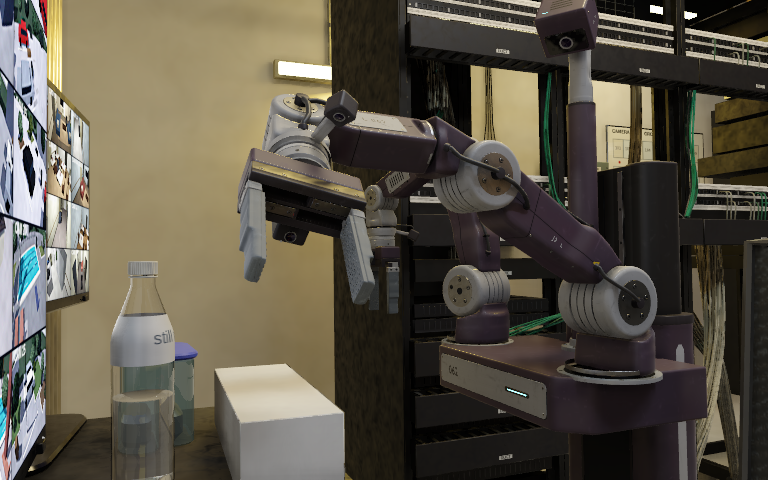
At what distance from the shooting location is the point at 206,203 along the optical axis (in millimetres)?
3181

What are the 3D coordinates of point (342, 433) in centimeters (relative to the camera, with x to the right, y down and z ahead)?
(-4.9, 22.7, 71.0)

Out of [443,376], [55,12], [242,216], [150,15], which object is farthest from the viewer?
[150,15]

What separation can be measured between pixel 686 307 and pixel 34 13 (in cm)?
215.8

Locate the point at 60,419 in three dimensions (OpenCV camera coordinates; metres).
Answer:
(-0.532, 0.295, 0.996)

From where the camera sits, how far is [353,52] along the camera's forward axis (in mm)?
2135

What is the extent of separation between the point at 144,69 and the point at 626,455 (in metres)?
2.888

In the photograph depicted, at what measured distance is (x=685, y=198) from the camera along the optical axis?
217.2cm

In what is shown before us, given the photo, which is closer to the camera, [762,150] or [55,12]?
[55,12]

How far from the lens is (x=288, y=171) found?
1.824 feet

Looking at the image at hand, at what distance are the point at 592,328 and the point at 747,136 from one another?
7.239 ft

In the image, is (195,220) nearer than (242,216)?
No

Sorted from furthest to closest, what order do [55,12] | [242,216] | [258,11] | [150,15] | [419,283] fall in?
[258,11] > [150,15] > [419,283] > [55,12] > [242,216]

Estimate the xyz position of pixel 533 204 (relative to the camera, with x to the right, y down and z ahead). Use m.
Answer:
(0.199, -0.047, 0.805)

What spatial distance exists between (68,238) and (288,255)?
2.223 m

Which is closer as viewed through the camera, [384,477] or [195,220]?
[384,477]

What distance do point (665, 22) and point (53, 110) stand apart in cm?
204.9

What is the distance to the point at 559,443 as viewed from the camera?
1.844m

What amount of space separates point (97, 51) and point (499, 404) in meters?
2.847

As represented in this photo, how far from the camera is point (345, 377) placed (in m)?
2.219

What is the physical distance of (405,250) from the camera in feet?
5.745

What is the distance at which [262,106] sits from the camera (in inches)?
130.27

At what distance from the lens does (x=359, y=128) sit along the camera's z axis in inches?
27.17
